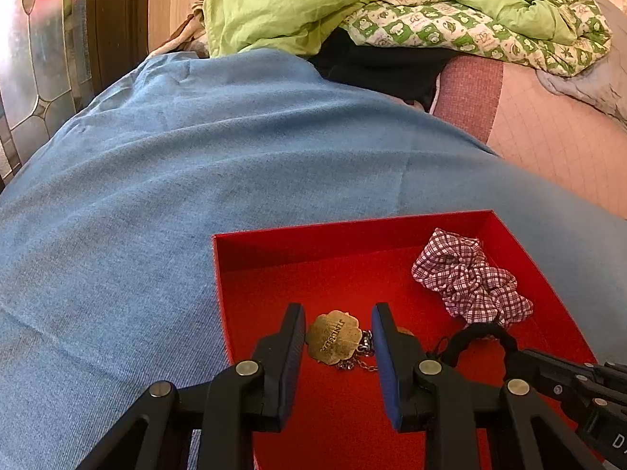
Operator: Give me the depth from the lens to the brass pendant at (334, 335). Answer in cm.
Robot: 11.6
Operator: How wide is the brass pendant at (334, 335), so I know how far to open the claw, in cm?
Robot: 2.1
